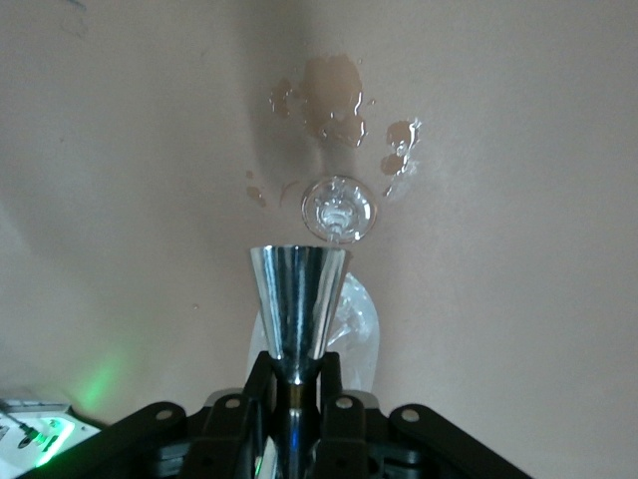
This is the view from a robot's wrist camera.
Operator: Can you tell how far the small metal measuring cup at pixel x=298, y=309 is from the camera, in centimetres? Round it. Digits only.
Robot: 14
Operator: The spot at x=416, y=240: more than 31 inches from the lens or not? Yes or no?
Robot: No.
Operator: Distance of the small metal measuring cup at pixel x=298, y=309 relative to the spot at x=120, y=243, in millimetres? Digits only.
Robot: 345
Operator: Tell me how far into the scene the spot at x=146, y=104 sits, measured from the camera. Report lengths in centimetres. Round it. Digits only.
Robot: 32
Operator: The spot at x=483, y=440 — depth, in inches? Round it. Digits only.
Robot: 21
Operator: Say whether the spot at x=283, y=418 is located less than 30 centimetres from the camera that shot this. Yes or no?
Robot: Yes.
